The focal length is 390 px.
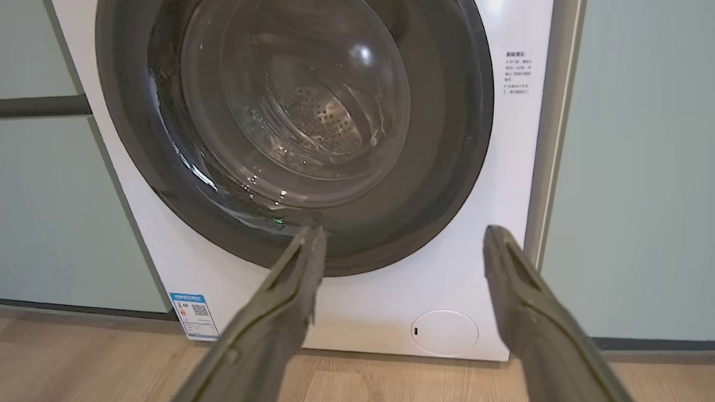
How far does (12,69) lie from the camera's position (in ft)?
1.904

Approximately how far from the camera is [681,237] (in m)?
0.517

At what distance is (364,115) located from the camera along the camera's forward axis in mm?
518

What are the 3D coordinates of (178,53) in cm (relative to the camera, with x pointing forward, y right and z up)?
(50.9, -22.8, 18.8)

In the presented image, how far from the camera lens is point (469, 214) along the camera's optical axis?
1.767 ft

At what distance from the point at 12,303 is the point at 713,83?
1319 millimetres

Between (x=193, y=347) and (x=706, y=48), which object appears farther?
(x=193, y=347)

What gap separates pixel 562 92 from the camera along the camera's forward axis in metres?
0.452

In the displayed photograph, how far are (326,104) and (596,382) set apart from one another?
0.498m

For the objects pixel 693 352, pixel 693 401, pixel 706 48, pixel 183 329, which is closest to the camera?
pixel 706 48

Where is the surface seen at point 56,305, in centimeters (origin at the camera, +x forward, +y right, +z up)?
(86.5, -61.5, -21.2)

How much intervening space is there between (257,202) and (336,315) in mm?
242

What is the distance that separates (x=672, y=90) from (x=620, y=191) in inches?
5.69

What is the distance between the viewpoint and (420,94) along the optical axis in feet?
1.509

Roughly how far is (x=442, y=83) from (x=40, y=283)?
86.8 cm

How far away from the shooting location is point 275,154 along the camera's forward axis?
580 millimetres

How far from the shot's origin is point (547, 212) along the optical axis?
0.533 meters

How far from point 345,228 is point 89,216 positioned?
456mm

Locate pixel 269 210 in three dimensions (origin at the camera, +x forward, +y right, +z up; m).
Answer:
(0.591, -0.127, -0.013)

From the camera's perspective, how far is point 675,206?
497 mm

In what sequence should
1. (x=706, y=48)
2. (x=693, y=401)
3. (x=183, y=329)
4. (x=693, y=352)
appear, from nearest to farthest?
(x=706, y=48) → (x=693, y=401) → (x=693, y=352) → (x=183, y=329)

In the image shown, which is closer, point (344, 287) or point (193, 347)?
point (344, 287)

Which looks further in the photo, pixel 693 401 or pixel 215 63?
pixel 693 401
